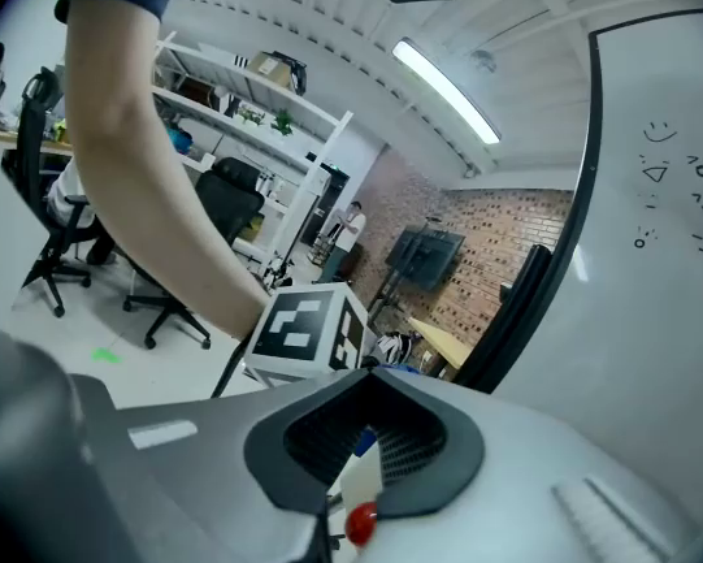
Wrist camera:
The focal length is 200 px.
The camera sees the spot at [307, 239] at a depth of 520.2 centimetres.
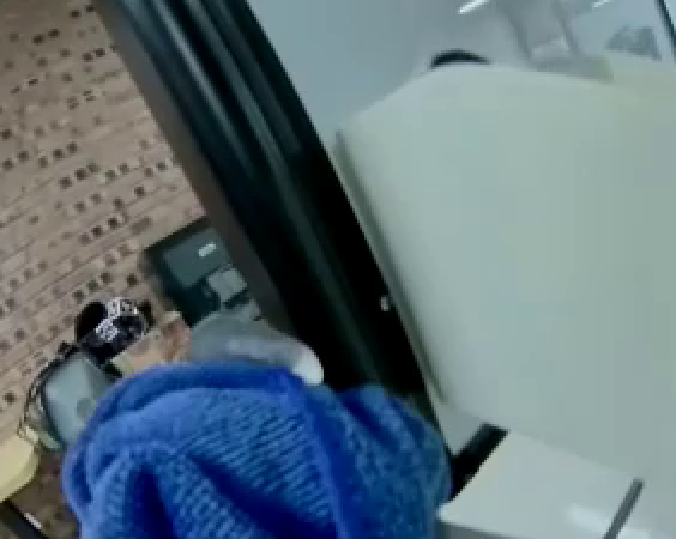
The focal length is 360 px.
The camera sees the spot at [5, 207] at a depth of 105.4 centimetres.
